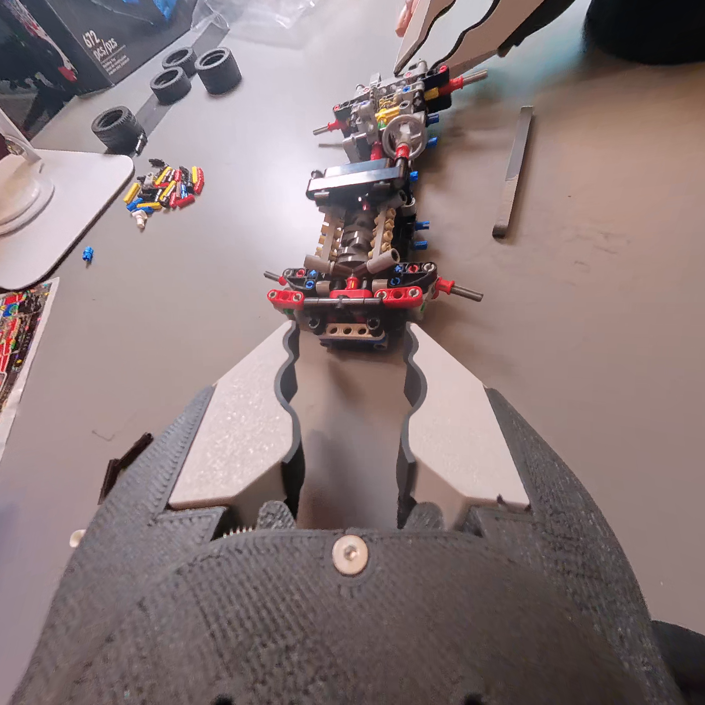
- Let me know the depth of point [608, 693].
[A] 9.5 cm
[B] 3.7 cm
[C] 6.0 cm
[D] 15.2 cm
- [B]
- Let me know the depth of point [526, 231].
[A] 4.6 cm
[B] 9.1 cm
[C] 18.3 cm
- [C]
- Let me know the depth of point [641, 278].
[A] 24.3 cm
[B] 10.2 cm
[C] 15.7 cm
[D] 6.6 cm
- [C]
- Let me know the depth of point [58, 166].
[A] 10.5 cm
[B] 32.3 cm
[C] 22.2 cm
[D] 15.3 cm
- [B]
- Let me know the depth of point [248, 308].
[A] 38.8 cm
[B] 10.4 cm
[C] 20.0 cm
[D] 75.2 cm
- [C]
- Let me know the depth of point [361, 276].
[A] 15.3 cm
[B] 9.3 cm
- [A]
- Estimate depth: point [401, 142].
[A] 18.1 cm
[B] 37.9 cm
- [A]
